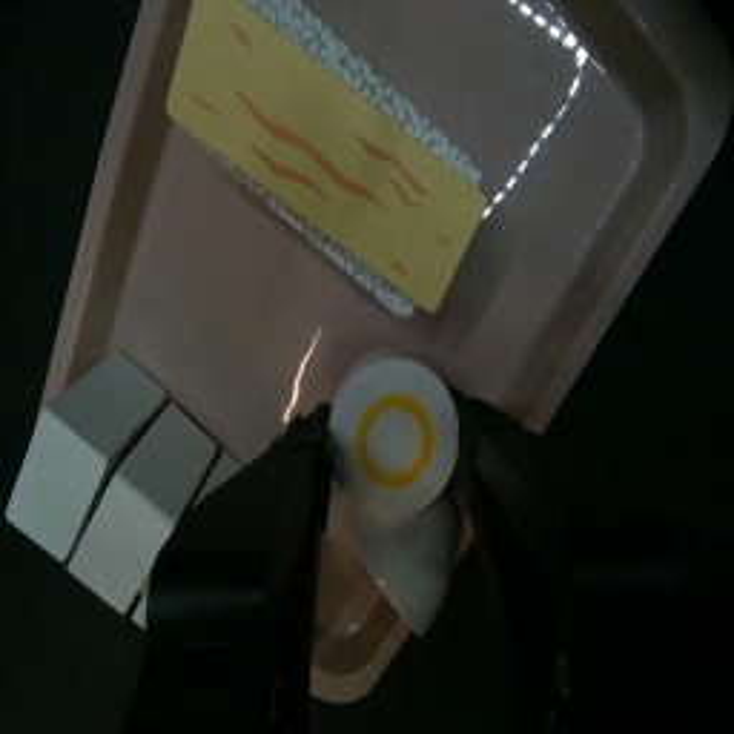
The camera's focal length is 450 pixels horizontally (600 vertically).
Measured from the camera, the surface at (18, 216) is 0.16 m away.
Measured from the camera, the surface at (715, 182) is 0.14 m away.
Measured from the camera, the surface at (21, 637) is 0.20 m away.
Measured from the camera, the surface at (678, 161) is 0.13 m away.
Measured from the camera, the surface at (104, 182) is 0.13 m away.
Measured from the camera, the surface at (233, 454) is 0.17 m away.
